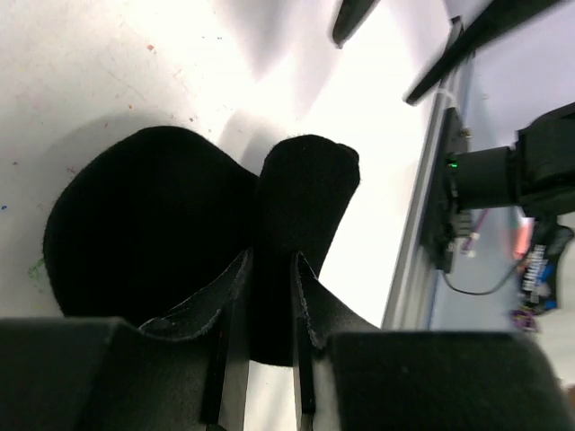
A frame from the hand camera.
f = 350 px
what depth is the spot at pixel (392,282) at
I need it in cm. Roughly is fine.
About 29 cm
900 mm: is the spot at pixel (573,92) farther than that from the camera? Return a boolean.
False
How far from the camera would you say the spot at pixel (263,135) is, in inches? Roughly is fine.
About 7 in
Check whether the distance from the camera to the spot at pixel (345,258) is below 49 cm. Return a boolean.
True
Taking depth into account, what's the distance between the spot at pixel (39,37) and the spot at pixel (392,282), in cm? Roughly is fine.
About 27 cm
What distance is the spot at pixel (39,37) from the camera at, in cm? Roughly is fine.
About 11 cm
